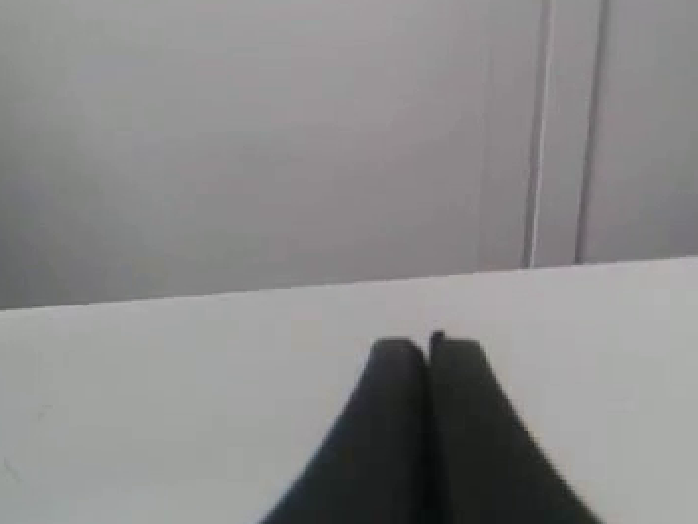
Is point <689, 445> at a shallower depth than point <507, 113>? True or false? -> True
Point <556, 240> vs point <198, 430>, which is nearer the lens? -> point <198, 430>
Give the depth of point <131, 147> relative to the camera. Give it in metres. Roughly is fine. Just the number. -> 1.04
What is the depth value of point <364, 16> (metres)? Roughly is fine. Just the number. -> 0.97
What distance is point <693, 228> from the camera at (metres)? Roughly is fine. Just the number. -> 1.11
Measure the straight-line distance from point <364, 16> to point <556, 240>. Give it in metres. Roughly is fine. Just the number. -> 0.34
